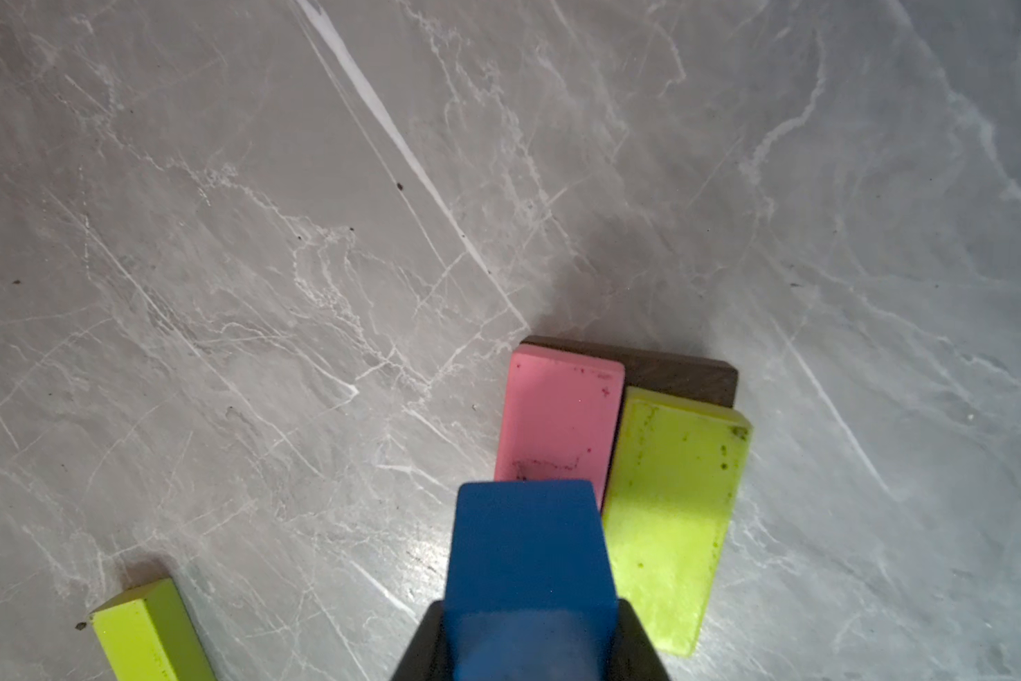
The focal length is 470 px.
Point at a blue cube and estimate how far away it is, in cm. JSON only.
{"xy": [529, 594], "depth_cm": 8.1}
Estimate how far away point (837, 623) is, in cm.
15.8
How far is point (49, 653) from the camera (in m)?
0.226
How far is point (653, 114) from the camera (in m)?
0.144
